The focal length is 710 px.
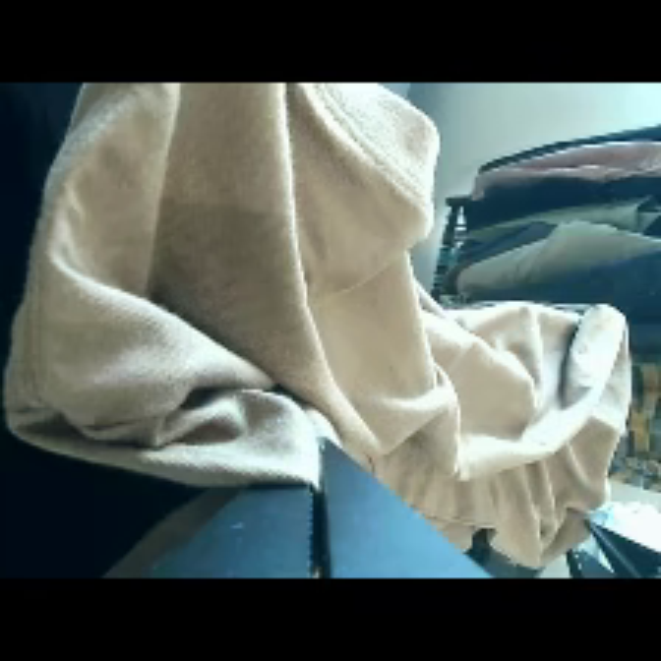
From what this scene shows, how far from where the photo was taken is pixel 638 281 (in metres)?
1.226
